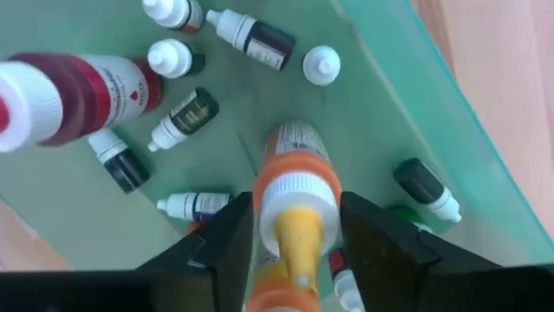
<question>I need to know: is the yellow nozzle at 294,210 nearer the camera than the spot at 258,71 is? Answer in JSON.</question>
<answer>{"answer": true}</answer>
<question>distance from camera to the spot at 48,5? Measure in meters. Answer in JSON.</question>
<answer>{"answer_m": 0.174}</answer>
<question>How far would I have to move to get from the spot at 258,71 to the yellow nozzle at 294,210 in a straight line? Measure in meters. Answer in JSON.</question>
<answer>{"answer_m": 0.108}</answer>
<question>In this picture, how far from the camera is the larger red bottle at 80,88? Measure in meters. Answer in JSON.</question>
<answer>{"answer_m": 0.113}</answer>
<question>Compared with the spot at 87,265, is the spot at 421,164 farther from the camera? Answer in JSON.</question>
<answer>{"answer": false}</answer>
<question>At what distance from the camera does the spot at 28,154 appear? Measure in meters. Answer in JSON.</question>
<answer>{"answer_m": 0.201}</answer>
